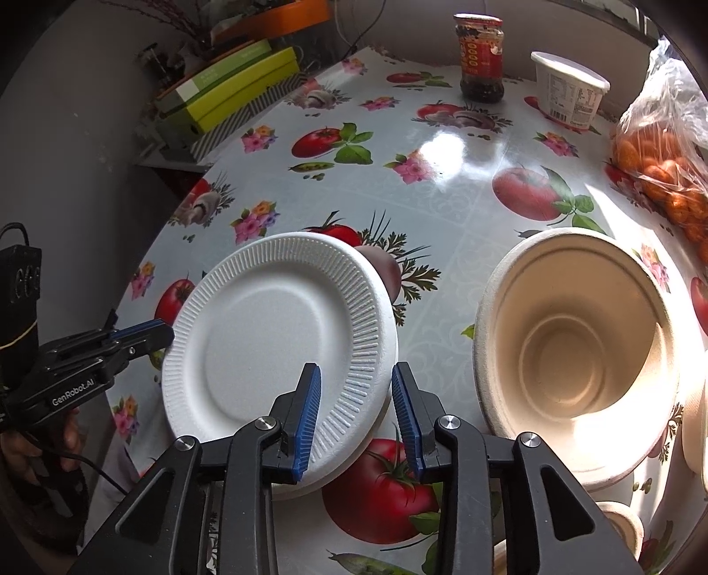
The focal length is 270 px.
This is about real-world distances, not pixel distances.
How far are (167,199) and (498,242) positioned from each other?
1.195 m

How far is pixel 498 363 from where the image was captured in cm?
11.0

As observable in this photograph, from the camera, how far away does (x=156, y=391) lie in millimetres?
195

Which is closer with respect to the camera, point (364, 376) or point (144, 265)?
point (364, 376)

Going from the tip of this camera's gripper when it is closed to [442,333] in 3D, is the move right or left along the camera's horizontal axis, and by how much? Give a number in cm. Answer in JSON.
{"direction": "right", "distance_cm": 5.3}

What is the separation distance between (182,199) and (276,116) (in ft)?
2.765

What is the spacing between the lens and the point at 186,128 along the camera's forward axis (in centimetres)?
38.4

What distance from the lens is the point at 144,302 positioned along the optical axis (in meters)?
0.255

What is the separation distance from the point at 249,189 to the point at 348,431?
11.11 inches

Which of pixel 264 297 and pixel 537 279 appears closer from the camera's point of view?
pixel 537 279

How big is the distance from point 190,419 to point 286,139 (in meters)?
0.348

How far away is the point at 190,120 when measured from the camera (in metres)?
0.351

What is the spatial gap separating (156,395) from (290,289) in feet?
0.563

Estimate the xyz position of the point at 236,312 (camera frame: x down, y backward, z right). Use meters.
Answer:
(0.008, -0.182, -0.083)

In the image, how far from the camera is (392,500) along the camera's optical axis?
0.122 m

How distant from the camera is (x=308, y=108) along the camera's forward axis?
0.348 metres

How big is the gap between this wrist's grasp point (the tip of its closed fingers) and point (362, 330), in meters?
0.024

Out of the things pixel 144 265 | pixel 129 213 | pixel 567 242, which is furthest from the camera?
pixel 129 213

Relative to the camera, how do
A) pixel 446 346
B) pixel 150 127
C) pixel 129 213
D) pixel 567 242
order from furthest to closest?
pixel 129 213 → pixel 150 127 → pixel 446 346 → pixel 567 242

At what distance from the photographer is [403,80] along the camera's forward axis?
1.153 feet

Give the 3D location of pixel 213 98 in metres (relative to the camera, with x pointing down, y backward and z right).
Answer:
(-0.369, -0.344, -0.254)

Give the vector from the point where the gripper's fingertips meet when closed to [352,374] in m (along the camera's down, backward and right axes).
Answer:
(0.000, -0.001, -0.001)

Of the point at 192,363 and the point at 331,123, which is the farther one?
the point at 331,123

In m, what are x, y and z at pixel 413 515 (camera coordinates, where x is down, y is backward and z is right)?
(0.120, -0.115, 0.033)

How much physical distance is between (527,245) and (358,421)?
11.7 cm

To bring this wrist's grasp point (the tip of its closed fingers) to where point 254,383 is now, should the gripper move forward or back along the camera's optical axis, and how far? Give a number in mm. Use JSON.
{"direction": "forward", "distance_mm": 24}

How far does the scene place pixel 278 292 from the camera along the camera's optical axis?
0.177 metres
